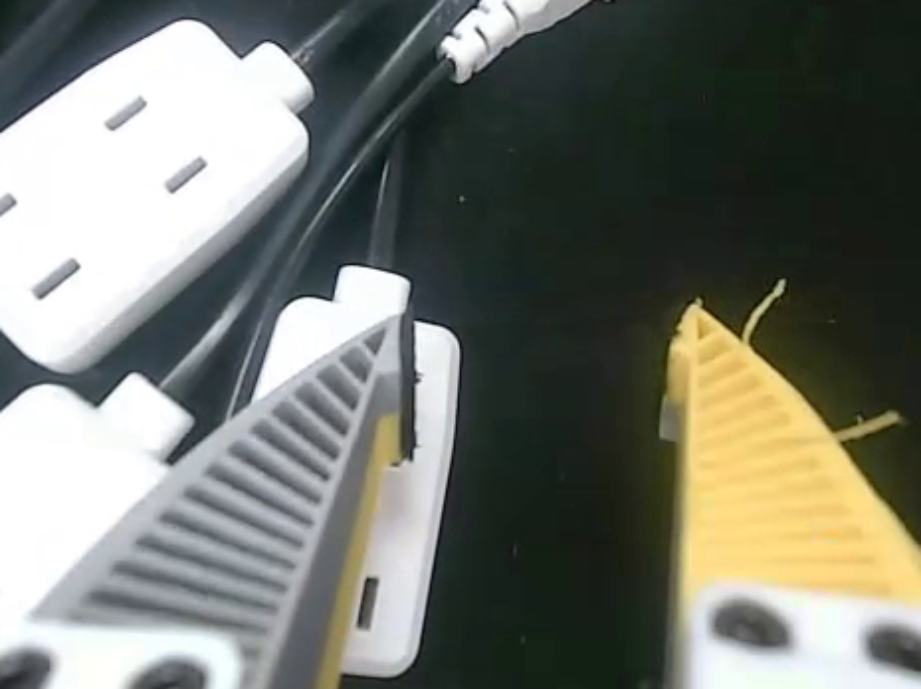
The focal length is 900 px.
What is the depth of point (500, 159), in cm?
16.3
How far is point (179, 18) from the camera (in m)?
0.151
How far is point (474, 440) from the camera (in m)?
0.151
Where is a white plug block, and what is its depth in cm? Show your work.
Location: (74, 222)
Endpoints: (56, 94), (201, 270)
Span in pixels = sqrt((201 - 56)^2 + (270 - 94)^2) = 228 px
Actual span: about 3.2 cm
Depth = focal length * actual span / span in pixels = 900 * 3.2 / 228 = 12.6 cm
